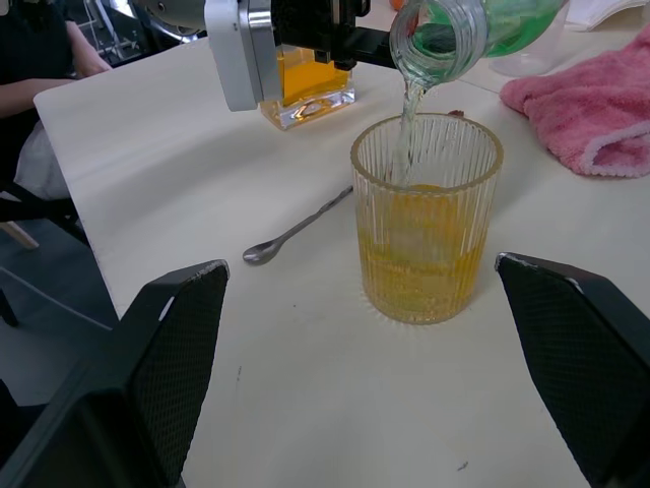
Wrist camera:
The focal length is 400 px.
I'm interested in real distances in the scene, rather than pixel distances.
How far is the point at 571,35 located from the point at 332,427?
53.5 centimeters.

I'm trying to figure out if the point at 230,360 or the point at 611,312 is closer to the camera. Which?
The point at 611,312.

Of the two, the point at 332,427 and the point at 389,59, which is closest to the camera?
The point at 332,427.

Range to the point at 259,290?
25.4 centimeters.

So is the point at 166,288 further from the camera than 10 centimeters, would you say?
No.

